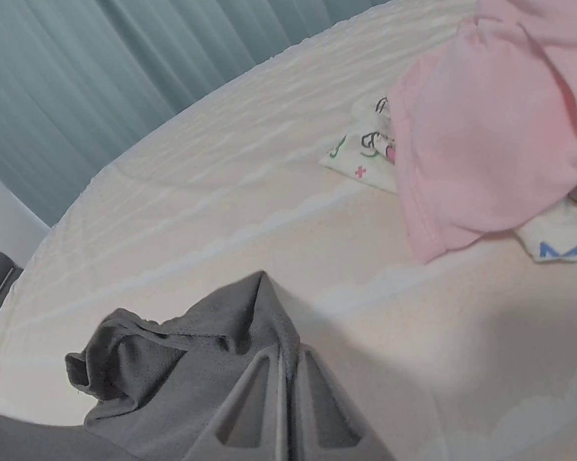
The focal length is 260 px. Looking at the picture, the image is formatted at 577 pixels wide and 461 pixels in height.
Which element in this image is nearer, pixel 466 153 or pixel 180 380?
pixel 466 153

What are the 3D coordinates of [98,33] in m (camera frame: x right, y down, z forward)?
(-0.960, -0.982, 0.891)

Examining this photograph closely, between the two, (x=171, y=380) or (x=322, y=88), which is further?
(x=322, y=88)

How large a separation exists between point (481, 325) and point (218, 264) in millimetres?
160

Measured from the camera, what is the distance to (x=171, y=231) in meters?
0.254

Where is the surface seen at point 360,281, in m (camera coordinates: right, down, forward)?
(0.035, 0.025, 0.124)

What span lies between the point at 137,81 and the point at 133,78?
27mm

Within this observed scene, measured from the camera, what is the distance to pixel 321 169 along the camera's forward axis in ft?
0.657

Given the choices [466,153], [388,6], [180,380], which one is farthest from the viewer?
[388,6]

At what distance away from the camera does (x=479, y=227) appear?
0.304 feet

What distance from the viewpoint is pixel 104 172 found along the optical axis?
960 millimetres

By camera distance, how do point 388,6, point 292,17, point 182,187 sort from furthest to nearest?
point 292,17
point 388,6
point 182,187

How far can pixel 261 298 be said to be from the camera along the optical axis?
12.9 cm

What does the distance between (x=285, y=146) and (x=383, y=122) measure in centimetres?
11.9

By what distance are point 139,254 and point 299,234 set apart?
19.4 cm

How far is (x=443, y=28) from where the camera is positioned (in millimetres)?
291

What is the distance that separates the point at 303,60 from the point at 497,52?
53.5 cm

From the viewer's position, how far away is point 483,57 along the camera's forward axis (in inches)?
3.56

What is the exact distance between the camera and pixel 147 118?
124.0 centimetres

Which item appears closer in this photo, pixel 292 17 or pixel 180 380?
pixel 180 380

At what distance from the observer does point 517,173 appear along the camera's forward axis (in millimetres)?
77

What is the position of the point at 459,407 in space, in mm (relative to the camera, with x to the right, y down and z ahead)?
(60, 63, 71)

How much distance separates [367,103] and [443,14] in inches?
14.41
